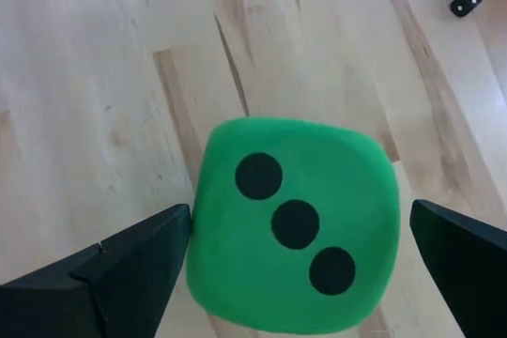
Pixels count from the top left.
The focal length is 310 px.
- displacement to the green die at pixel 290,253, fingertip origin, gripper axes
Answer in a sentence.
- Reaching the green die at pixel 290,253 means the fingers travel 0.3 inches left, 0.4 inches down and 0.2 inches back.
